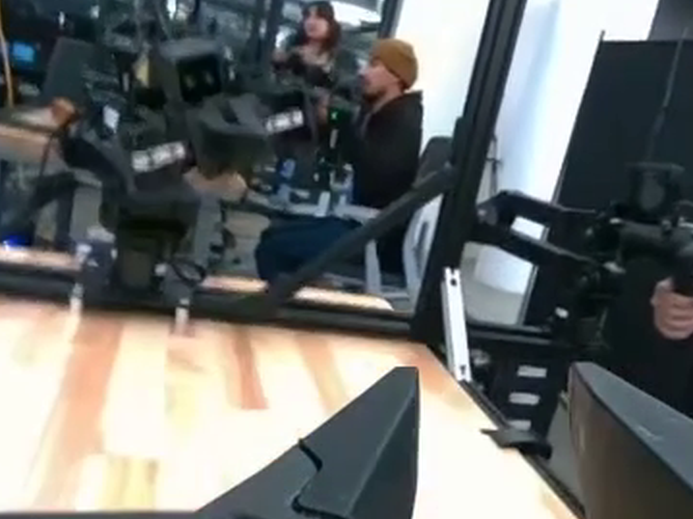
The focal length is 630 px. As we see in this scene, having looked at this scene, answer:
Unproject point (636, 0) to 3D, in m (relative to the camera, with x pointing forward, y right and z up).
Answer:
(3.509, 1.694, 1.522)

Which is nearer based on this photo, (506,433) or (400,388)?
(400,388)

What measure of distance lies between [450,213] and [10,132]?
65.98 inches

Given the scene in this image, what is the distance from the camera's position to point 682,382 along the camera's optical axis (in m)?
1.986

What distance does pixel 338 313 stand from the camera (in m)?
0.831

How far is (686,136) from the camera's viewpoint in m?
2.176

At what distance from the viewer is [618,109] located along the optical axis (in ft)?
8.372

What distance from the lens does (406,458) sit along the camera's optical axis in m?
0.087

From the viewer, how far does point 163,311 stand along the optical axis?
2.458 feet

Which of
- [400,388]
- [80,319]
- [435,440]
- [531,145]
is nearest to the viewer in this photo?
[400,388]

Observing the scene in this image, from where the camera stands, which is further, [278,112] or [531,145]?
[531,145]

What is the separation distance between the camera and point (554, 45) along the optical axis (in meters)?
3.639

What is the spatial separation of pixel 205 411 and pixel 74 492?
14.2cm

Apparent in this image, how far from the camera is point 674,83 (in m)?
2.276

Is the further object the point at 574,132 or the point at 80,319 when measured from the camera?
the point at 574,132

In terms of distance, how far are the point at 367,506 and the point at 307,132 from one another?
1.940 ft

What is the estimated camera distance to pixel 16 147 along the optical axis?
2.019 metres

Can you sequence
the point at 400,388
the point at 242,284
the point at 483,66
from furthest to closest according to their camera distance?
1. the point at 242,284
2. the point at 483,66
3. the point at 400,388

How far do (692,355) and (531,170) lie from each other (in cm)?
185.1

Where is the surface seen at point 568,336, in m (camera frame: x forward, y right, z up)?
(0.902, 0.334, -0.116)

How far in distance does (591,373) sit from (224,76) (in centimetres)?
55.6

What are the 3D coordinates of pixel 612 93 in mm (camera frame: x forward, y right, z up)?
(2595, 1151, 721)

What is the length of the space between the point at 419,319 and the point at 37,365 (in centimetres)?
44.4
